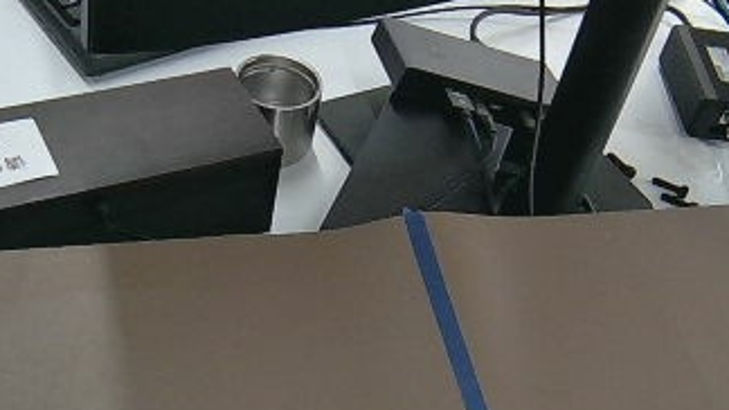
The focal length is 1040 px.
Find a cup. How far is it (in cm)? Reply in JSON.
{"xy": [284, 86], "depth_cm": 67.6}
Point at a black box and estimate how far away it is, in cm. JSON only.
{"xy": [174, 156], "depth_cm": 58.7}
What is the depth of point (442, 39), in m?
0.710
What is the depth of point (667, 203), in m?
0.716
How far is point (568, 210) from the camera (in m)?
0.640
